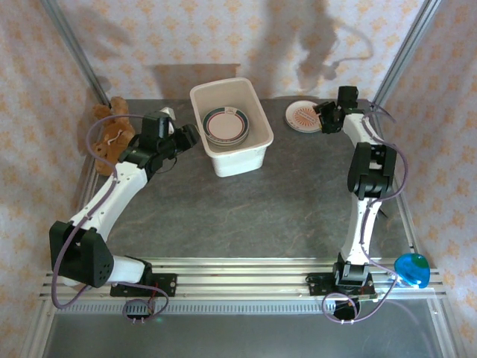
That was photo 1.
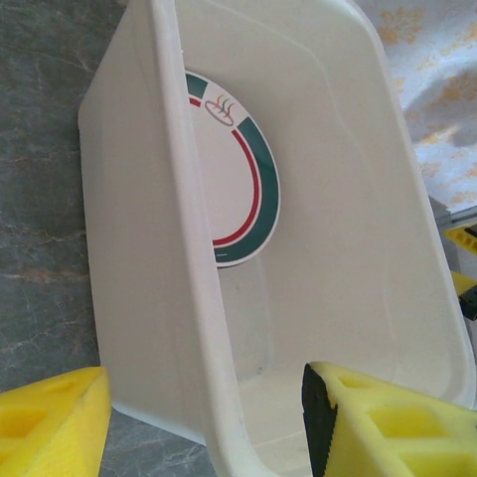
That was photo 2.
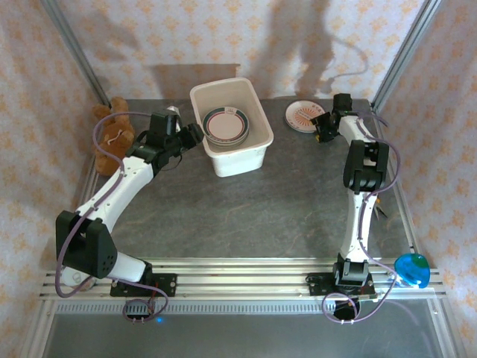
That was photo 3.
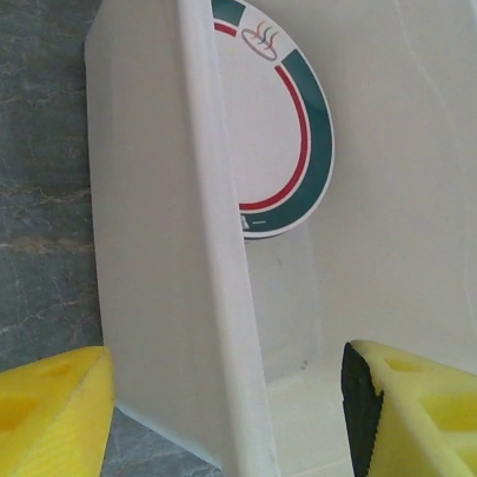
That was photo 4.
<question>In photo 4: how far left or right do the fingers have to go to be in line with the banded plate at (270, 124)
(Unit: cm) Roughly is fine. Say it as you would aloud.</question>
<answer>three centimetres right</answer>
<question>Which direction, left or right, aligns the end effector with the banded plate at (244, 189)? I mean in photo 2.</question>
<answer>right</answer>
